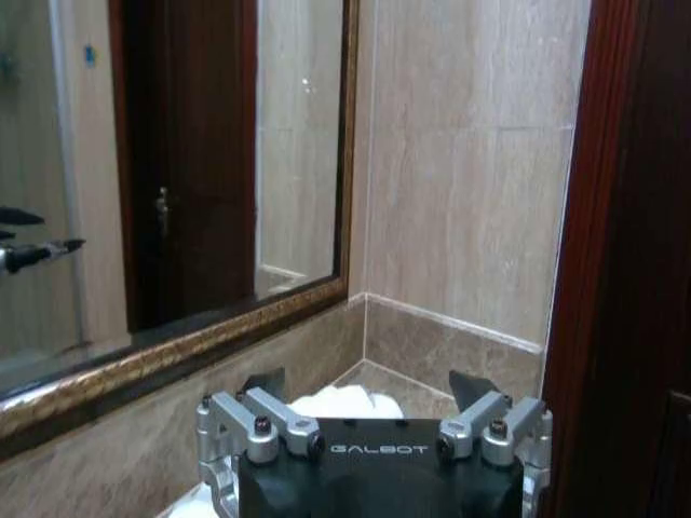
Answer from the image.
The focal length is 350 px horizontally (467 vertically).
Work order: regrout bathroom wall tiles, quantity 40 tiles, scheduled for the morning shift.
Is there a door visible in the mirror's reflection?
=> Yes, a dark brown door is reflected in the mirror.
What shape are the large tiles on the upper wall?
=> Rectangular
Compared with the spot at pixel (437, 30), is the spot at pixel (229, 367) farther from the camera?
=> nope
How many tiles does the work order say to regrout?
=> 40 tiles
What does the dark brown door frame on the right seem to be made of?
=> Wood
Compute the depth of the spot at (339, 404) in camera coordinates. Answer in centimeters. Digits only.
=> 54.7
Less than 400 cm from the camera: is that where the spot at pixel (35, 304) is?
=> yep
